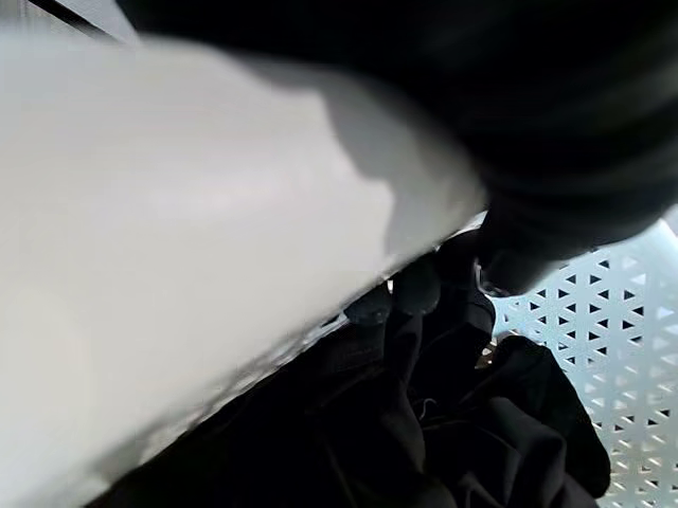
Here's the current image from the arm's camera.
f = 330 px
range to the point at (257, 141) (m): 0.050
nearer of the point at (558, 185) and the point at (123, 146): point at (123, 146)
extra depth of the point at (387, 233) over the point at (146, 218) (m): 0.028
